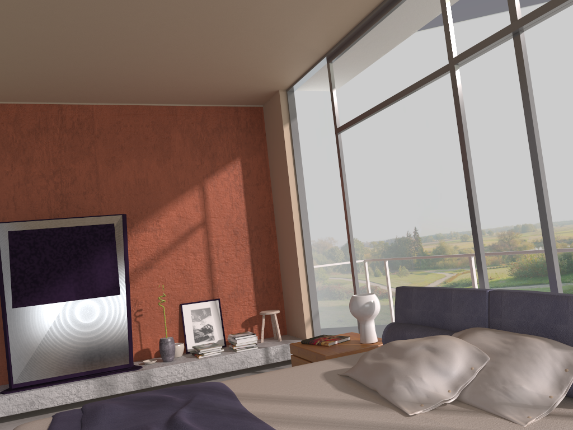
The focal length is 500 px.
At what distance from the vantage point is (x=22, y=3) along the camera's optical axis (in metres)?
3.40

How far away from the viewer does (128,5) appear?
11.7ft

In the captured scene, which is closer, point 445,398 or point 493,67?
point 445,398

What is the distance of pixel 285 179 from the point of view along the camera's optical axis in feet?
19.0

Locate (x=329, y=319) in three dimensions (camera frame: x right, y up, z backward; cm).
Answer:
(198, -479, -2263)

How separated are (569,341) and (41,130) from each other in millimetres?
5199

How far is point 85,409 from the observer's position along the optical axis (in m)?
2.52

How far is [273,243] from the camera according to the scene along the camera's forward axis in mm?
6172

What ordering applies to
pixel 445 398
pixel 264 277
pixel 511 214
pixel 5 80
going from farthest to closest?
pixel 511 214, pixel 264 277, pixel 5 80, pixel 445 398

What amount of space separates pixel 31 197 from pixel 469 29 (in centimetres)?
2078

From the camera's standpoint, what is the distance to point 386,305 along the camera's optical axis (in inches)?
862

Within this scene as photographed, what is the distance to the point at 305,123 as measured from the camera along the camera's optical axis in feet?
76.6

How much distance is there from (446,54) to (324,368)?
70.1 ft

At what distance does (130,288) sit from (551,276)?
13.9 feet

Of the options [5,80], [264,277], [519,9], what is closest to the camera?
[519,9]

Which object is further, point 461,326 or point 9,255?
point 9,255

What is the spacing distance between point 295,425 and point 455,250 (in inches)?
805

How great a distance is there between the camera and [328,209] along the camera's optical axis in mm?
22871

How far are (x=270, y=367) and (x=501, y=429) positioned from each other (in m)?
4.11

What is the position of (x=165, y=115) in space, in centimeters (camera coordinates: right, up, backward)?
(-142, 117, -584)

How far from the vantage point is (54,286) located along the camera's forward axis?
481cm

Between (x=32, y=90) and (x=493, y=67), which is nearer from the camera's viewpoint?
(x=32, y=90)

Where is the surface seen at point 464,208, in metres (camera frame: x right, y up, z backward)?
(7.56, 0.30, -21.11)
